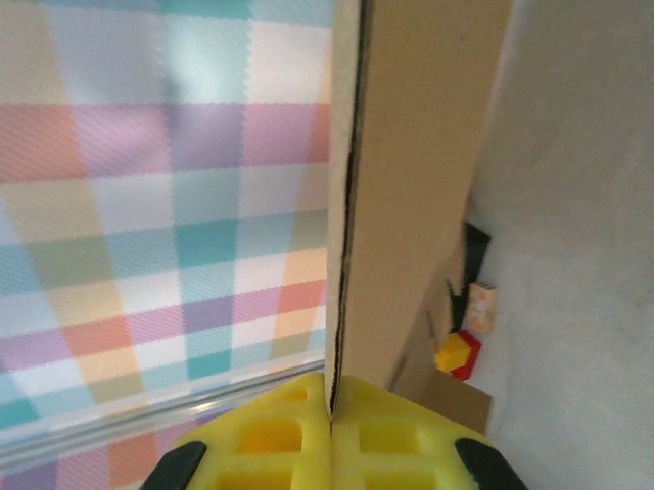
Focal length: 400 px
Range to the surface at x=551, y=378 (cm)?
Answer:
43.0
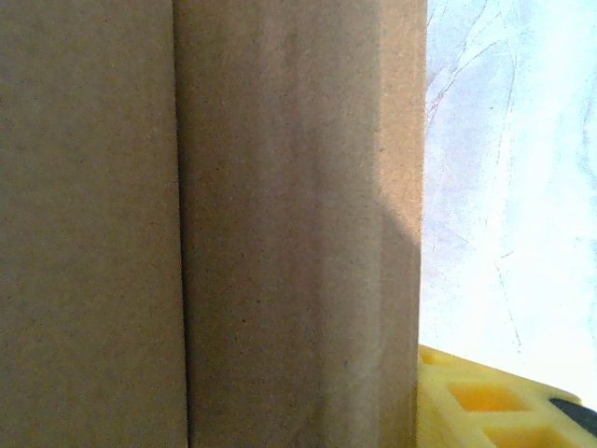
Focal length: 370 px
Range to the surface at x=566, y=330 (cm)?
Answer:
21.8
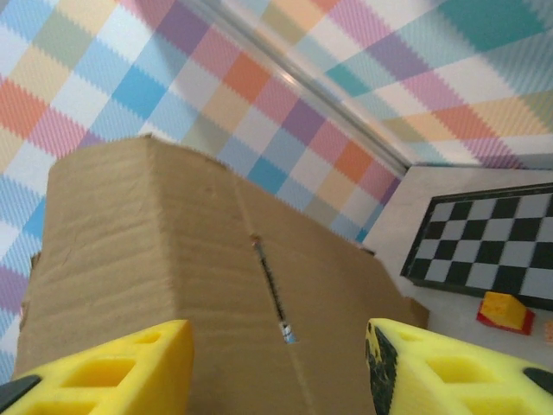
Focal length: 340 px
Range to the surface at x=117, y=78 (cm)?
Answer:
73.7
